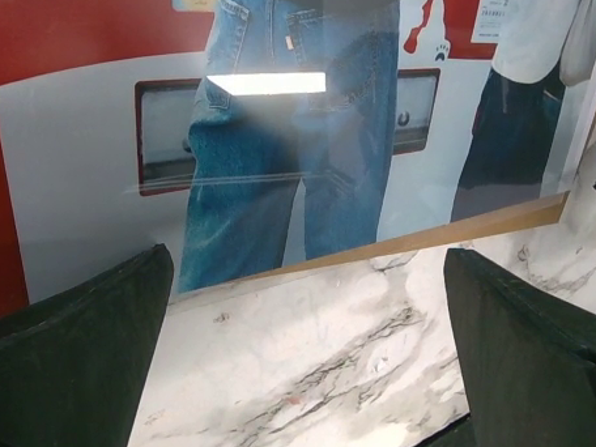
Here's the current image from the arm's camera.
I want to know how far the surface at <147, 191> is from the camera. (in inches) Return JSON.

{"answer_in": 5.6}

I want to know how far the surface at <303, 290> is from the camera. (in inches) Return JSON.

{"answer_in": 7.9}

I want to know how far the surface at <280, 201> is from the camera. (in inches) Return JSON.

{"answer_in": 6.7}

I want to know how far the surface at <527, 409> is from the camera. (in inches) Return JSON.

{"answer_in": 3.6}

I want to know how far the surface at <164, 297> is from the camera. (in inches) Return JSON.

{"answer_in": 5.9}

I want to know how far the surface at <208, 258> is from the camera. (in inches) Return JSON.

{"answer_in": 6.5}

